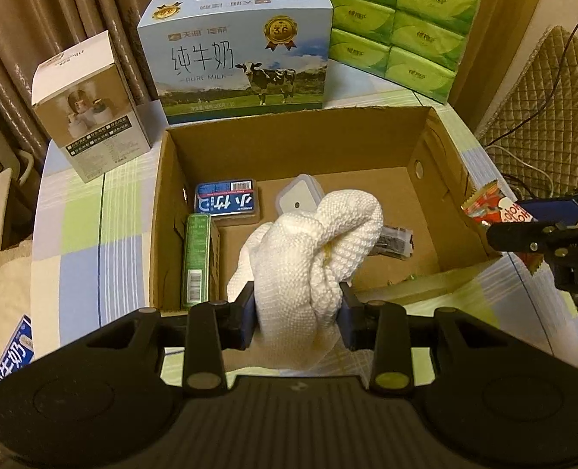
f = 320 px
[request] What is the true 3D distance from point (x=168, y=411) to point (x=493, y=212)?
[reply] ~20.8 cm
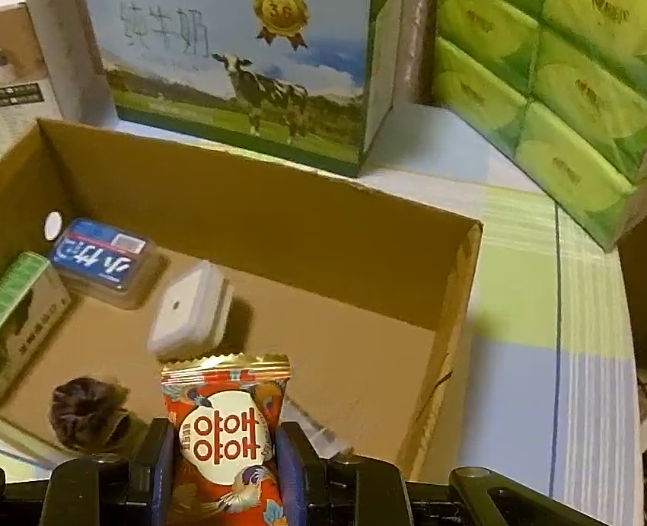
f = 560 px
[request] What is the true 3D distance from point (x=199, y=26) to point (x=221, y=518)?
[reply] ~43.2 cm
